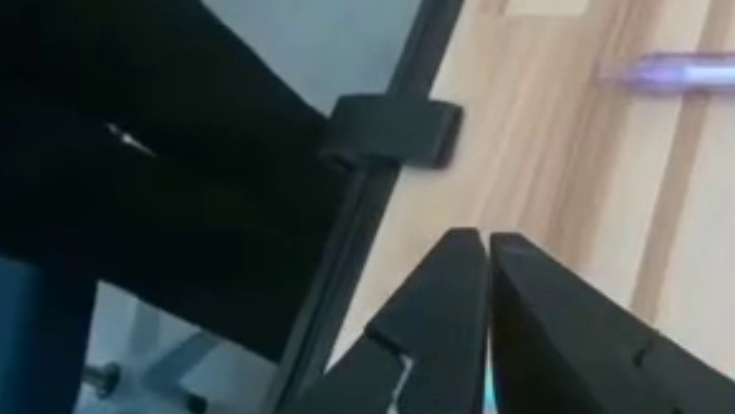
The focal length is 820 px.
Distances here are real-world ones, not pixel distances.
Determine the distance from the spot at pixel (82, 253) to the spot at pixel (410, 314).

The Euclidean distance from the spot at pixel (82, 253) to the spot at pixel (410, 314) measures 68.4 cm.

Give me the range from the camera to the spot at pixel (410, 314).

The spot at pixel (410, 314) appears at a camera distance of 8.1 cm.

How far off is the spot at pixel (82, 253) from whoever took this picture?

From the lens, the spot at pixel (82, 253) is about 71.8 cm away.

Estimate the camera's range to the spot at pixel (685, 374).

Seen from the camera, the spot at pixel (685, 374) lies at a depth of 6.8 cm.

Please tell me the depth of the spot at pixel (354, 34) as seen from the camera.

The spot at pixel (354, 34) sits 161.1 cm from the camera.

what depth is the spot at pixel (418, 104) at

From where the picture was taken, the spot at pixel (418, 104) is about 30.4 cm away.

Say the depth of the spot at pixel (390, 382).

Relative to the camera, the spot at pixel (390, 382) sits at a depth of 6.7 cm.

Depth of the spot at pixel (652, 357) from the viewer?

The distance between the lens and the spot at pixel (652, 357) is 7.1 cm.

